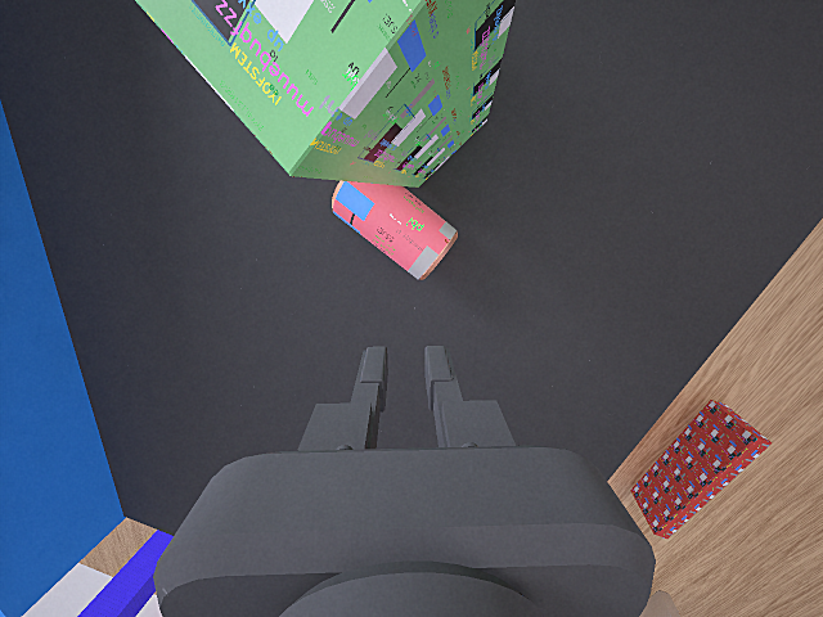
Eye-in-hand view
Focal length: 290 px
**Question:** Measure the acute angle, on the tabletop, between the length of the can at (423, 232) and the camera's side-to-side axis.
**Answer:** About 37°

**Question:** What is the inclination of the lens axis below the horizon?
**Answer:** About 65°

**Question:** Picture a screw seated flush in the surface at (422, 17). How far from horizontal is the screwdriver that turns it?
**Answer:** About 1°

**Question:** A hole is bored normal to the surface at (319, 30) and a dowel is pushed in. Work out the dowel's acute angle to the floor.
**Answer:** About 90°

